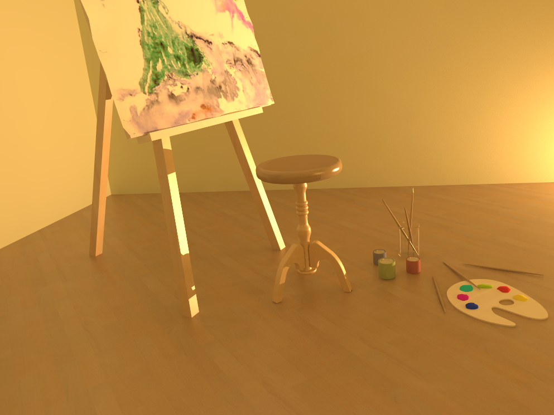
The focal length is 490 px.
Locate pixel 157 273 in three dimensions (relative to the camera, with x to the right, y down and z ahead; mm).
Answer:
(-593, 325, 2445)

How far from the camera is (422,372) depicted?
1505 millimetres

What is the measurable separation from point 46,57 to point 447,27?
2.74 meters

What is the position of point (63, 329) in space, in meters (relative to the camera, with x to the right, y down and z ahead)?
(-0.85, 0.49, 1.98)

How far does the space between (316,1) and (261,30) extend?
43 centimetres

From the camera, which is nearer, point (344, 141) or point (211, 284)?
point (211, 284)

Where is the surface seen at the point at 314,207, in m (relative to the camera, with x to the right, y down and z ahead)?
(0.25, 0.00, 3.28)

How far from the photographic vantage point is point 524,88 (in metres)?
3.20

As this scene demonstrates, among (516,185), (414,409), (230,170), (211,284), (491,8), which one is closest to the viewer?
(414,409)

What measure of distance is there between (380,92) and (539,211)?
1.29 metres

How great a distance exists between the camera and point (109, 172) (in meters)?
4.14

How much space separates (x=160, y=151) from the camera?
1.95m

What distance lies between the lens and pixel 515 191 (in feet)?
10.5

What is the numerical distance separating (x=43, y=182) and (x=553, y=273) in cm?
312

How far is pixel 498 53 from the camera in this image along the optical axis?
318 cm

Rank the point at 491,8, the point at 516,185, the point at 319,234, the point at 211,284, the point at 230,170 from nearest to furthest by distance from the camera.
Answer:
1. the point at 211,284
2. the point at 319,234
3. the point at 491,8
4. the point at 516,185
5. the point at 230,170

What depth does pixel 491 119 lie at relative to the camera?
330 centimetres

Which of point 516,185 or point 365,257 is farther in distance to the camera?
point 516,185

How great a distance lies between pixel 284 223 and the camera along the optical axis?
9.87 ft

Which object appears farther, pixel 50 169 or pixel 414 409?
pixel 50 169

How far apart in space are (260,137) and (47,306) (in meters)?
2.03

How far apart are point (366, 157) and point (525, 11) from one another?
1340 millimetres

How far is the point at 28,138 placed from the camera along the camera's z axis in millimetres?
3296
